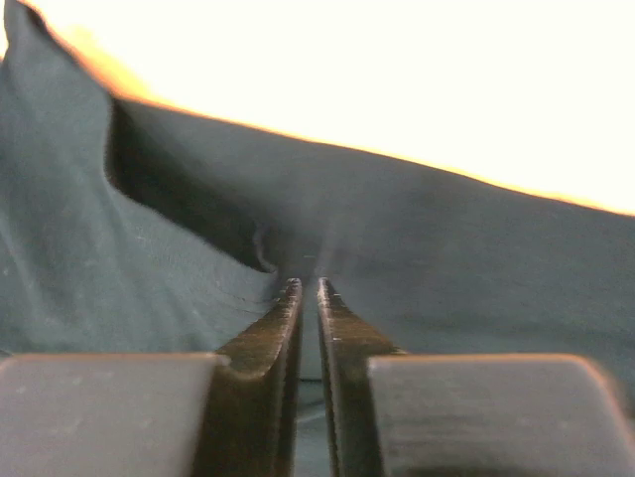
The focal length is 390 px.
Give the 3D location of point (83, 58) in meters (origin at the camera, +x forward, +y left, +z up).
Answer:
(0.184, 0.111, 0.086)

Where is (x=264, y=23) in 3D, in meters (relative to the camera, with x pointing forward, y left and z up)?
(0.163, 0.021, 0.091)

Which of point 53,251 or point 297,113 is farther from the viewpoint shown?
point 53,251

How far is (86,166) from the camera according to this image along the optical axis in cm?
18.7

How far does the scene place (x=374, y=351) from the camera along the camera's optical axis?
0.264ft

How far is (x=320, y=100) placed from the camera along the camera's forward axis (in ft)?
0.543

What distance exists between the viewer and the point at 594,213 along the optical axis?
0.501 ft

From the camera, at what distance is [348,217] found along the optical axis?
172 millimetres

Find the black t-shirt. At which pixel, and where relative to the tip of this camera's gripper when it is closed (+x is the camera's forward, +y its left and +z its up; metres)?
(99, 258), offset (0.046, 0.108, 0.009)

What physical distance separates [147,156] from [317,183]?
0.271 ft

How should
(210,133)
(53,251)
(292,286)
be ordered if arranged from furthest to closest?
(53,251)
(210,133)
(292,286)

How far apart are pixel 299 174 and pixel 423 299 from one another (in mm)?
79

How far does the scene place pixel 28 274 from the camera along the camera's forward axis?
19.9 centimetres

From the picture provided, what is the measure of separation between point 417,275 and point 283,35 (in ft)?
0.391

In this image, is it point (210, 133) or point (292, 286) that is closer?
point (292, 286)

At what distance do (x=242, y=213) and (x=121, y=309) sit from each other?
0.083 m

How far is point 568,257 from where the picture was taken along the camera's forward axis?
0.158m

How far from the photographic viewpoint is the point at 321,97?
0.165m
